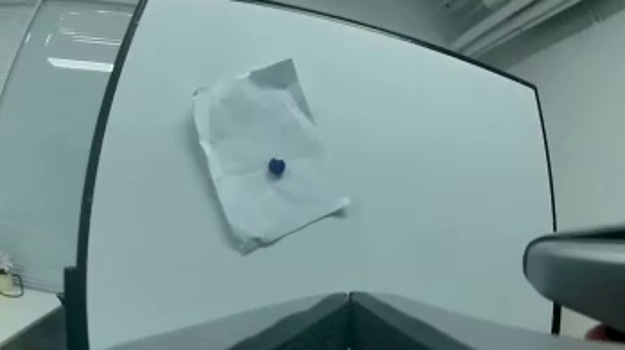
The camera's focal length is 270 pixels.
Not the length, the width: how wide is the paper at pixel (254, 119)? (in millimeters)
approximately 197 millimeters
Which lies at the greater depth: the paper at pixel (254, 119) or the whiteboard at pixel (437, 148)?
the whiteboard
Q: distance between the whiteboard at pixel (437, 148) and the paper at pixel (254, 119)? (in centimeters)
approximately 39.4 centimeters
